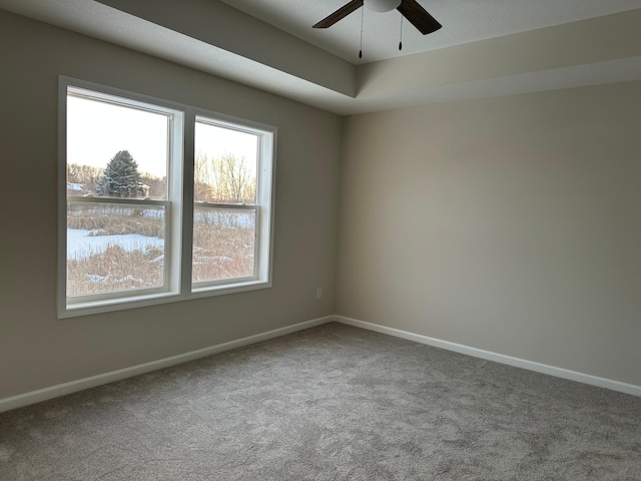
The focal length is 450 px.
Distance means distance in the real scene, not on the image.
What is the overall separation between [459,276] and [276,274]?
70.7 inches

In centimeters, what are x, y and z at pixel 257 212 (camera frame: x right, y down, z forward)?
(-62, -27, 443)

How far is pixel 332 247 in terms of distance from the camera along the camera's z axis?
5184 mm

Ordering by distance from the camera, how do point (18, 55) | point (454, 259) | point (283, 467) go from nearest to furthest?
point (283, 467), point (18, 55), point (454, 259)

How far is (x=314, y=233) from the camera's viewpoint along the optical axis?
16.2 feet

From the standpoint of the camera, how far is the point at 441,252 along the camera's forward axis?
4.44 metres

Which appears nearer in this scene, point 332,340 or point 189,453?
point 189,453

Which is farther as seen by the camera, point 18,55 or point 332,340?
point 332,340

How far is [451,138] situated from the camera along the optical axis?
171 inches

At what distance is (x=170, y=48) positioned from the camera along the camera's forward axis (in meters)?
3.14

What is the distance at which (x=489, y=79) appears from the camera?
3.55 metres

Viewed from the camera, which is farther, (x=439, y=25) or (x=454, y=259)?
(x=454, y=259)

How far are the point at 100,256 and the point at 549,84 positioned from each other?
3.73 metres

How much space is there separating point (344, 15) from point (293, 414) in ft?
8.05

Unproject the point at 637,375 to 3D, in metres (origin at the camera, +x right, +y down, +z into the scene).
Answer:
(2.43, 1.03, 3.42)

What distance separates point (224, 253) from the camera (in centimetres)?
416

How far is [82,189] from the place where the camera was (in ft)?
10.3

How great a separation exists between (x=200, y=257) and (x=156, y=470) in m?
2.02

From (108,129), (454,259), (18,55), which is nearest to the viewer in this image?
(18,55)

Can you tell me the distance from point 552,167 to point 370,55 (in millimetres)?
1858

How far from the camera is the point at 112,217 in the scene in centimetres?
331

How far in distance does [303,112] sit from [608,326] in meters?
3.36

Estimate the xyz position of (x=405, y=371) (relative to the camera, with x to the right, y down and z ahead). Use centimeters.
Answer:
(70, 108, 371)
